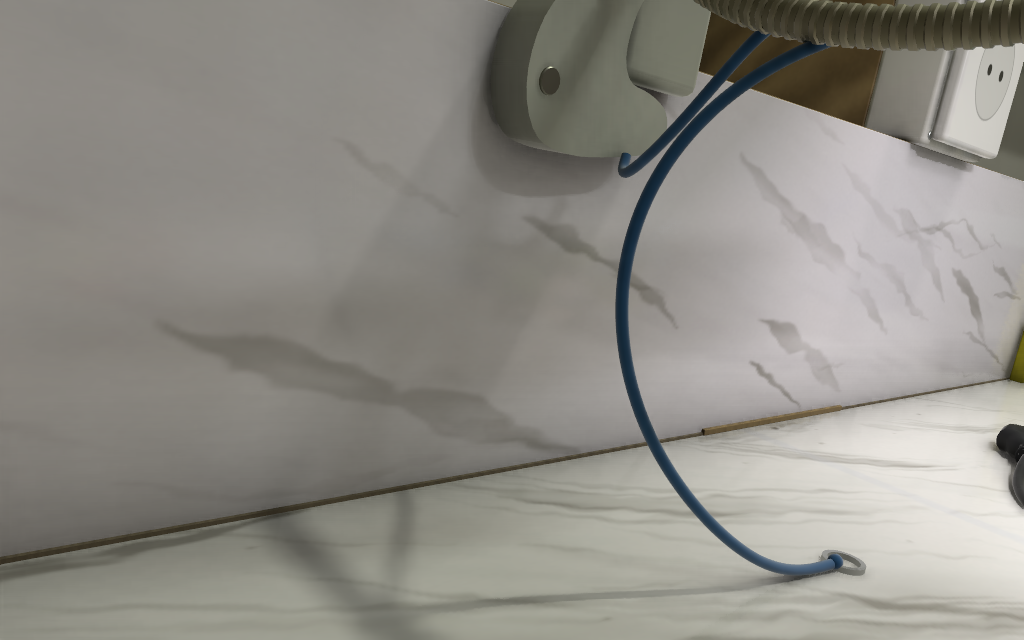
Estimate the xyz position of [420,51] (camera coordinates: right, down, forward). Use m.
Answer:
(-0.025, -0.073, 0.241)

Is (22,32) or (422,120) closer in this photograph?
(22,32)

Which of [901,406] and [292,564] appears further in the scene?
[901,406]

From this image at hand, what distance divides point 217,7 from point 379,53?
4.5cm

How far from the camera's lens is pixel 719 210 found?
362 mm

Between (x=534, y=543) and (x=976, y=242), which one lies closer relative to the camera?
(x=534, y=543)

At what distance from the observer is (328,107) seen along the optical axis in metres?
0.226

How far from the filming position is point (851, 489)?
361 mm

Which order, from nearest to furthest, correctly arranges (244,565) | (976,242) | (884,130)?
(244,565)
(884,130)
(976,242)

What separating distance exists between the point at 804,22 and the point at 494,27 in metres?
0.089

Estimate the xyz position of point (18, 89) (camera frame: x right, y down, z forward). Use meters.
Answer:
(-0.098, -0.046, 0.177)

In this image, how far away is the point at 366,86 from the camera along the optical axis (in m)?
0.232

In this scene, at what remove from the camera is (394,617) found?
8.12 inches

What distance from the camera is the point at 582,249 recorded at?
1.015 ft

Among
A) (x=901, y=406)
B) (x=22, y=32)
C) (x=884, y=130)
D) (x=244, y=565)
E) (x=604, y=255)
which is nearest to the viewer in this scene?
(x=22, y=32)

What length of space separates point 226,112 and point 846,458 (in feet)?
1.029

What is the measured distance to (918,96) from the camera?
1.528ft

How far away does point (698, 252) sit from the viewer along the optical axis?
360mm

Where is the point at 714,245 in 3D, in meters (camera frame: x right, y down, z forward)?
(0.083, -0.031, 0.367)

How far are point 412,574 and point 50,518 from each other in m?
0.086

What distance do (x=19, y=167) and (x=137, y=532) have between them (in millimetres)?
93

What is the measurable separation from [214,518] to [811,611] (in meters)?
0.165

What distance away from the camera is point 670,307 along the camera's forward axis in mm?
356
